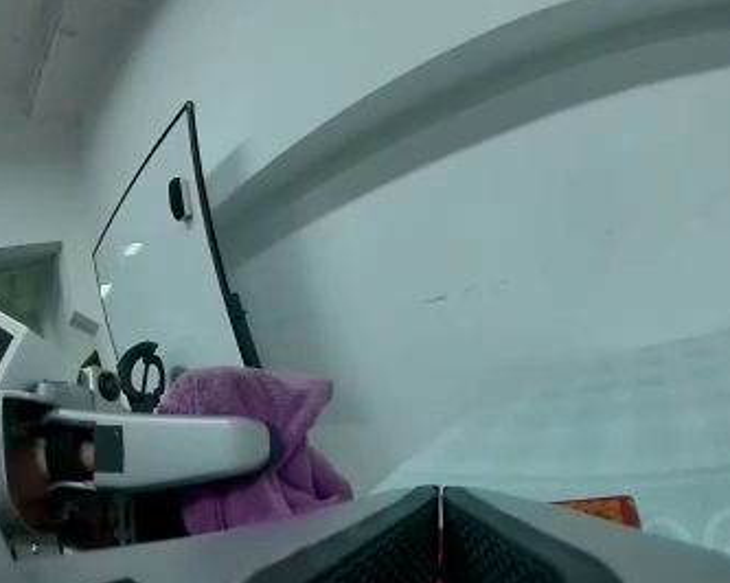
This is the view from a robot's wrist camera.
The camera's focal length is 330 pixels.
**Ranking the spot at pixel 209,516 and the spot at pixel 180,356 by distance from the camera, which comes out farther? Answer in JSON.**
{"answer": "spot at pixel 180,356"}

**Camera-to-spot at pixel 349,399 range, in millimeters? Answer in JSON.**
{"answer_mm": 1075}

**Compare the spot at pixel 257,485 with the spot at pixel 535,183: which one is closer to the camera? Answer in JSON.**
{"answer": "spot at pixel 257,485"}

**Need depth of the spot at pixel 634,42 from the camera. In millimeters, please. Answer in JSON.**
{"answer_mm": 486}

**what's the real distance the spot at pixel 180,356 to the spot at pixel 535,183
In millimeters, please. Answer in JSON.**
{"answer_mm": 1142}

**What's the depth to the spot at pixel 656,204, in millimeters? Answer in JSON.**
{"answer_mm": 517}

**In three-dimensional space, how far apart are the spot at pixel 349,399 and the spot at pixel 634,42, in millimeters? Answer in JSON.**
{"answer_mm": 1267}

